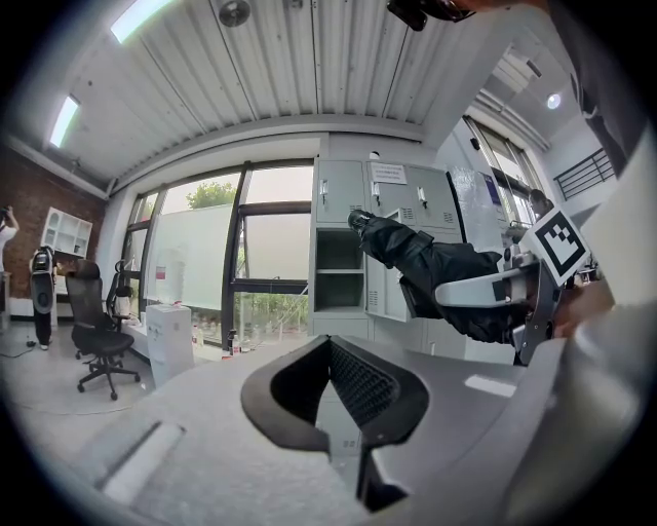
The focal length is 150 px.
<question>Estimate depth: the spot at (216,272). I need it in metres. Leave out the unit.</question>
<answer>1.517</answer>
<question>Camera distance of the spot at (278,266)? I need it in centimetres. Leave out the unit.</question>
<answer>158.6</answer>
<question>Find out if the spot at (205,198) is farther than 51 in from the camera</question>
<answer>Yes.</answer>
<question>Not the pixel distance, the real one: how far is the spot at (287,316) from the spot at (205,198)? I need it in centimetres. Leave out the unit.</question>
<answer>192.1</answer>
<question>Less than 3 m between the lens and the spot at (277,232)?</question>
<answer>Yes.</answer>
